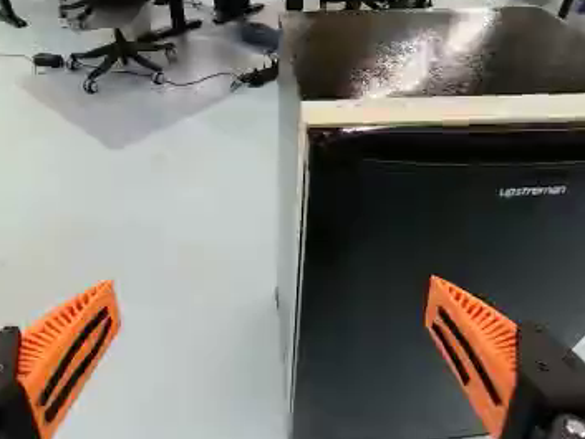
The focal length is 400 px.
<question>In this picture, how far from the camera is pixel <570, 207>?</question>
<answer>About 0.450 meters</answer>
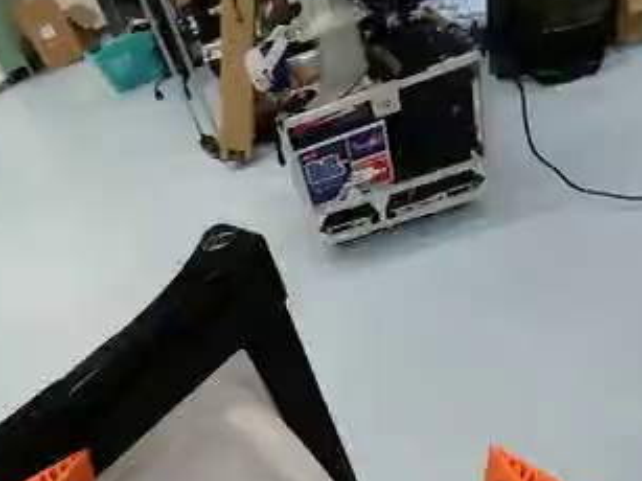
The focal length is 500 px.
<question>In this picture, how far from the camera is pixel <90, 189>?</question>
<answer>About 2.786 meters</answer>
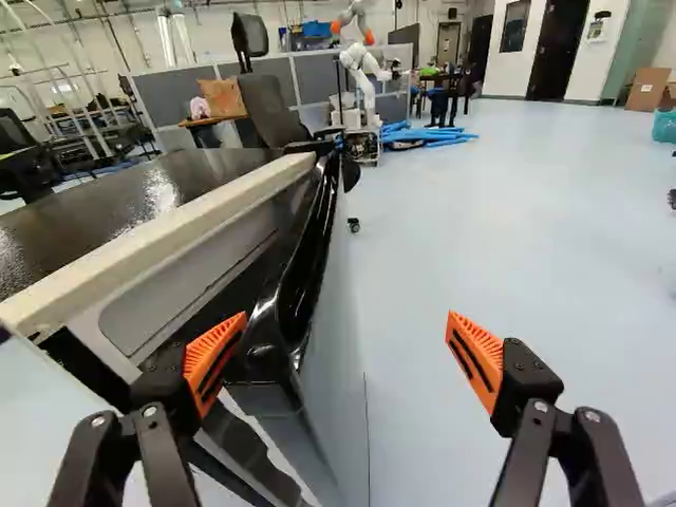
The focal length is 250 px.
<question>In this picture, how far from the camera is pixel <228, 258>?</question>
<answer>About 0.429 meters</answer>
